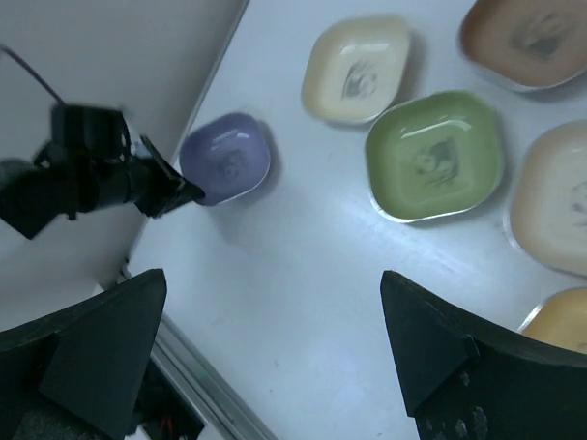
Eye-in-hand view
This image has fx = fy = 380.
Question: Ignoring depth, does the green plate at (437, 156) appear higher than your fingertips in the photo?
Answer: Yes.

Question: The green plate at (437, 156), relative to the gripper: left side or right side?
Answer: The green plate? right.

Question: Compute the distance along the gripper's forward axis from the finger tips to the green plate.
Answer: Estimated 27.9cm.

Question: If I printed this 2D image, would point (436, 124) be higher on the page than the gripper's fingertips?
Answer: Yes.

